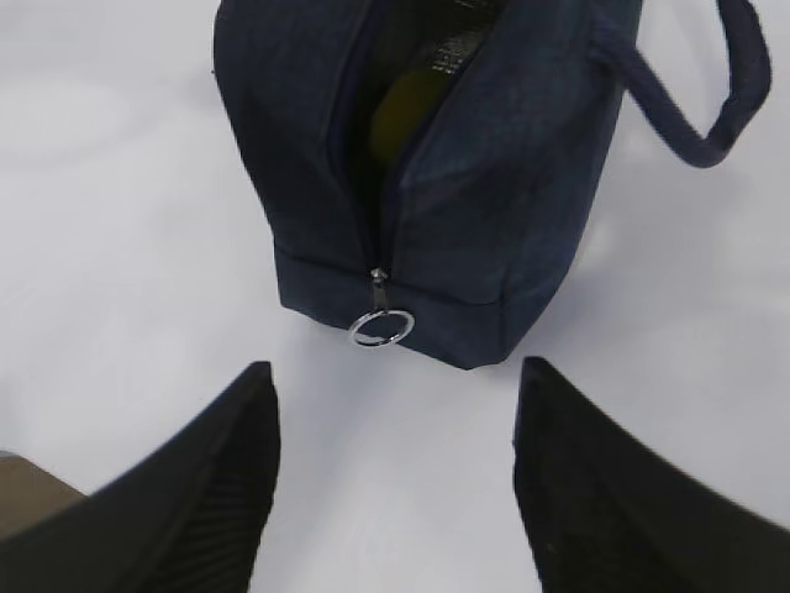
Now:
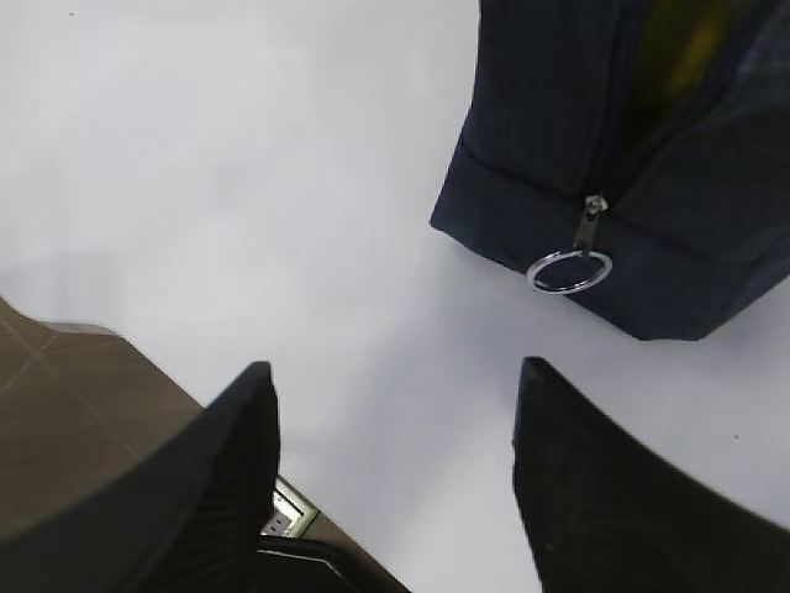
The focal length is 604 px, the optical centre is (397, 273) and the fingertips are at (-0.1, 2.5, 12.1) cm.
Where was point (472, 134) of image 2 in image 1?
[277, 237]
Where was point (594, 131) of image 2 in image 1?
[352, 226]
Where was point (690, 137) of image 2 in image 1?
[406, 225]
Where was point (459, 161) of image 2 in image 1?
[278, 257]
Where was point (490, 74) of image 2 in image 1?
[268, 196]
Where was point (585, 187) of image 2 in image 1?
[366, 264]
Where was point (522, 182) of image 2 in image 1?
[325, 266]
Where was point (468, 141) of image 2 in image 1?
[277, 243]
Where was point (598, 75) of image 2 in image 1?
[335, 190]
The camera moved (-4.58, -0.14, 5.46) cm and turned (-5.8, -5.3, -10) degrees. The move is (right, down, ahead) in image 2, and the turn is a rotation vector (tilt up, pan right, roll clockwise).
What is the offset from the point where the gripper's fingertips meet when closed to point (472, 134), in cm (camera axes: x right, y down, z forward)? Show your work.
Same point in image 1: (277, 237)
Lens distortion: small
With the camera's turn undone = (277, 237) rotated by (5.8, 5.3, 10) degrees = (346, 161)
Shift in x = 346 - 472 = -126 px
Pixels from centre = 346 - 397 = -51 px
Depth = (focal length · move right - pixels from centre · move ahead) / shift = (604 · (-4.58) - (-51) · 5.46) / (-126) = (-2766.32 - (-278.46)) / (-126) = -2487.86 / (-126) = 19.7 cm
Right of the camera = (x - centre x) · depth / focal length = (472 - 397) · 19.7 / 604 = 2.4 cm
Down from the camera = (y - centre y) · depth / focal length = (134 - 273) · 19.7 / 604 = -4.5 cm
Offset = (right, down, depth) - fingertips = (2.4, -4.5, 19.7) - (-0.1, 2.5, 12.1) = (2.5, -7.0, 7.6) cm
Between the fingers? no
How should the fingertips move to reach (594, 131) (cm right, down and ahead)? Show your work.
Same point in image 1: (352, 226)
Lens distortion: small
With the camera's turn undone = (352, 226) rotated by (5.8, 5.3, 10) degrees = (422, 162)
Shift in x = 422 - 594 = -172 px
Pixels from centre = 422 - 397 = 25 px
Depth = (focal length · move right - pixels from centre · move ahead) / shift = (604 · (-4.58) - 25 · 5.46) / (-172) = (-2766.32 - 136.5) / (-172) = -2902.82 / (-172) = 16.9 cm
Right of the camera = (x - centre x) · depth / focal length = (594 - 397) · 16.9 / 604 = 5.5 cm
Down from the camera = (y - centre y) · depth / focal length = (131 - 273) · 16.9 / 604 = -4.0 cm
Offset = (right, down, depth) - fingertips = (5.5, -4.0, 16.9) - (-0.1, 2.5, 12.1) = (5.6, -6.5, 4.8) cm
Between the fingers? no
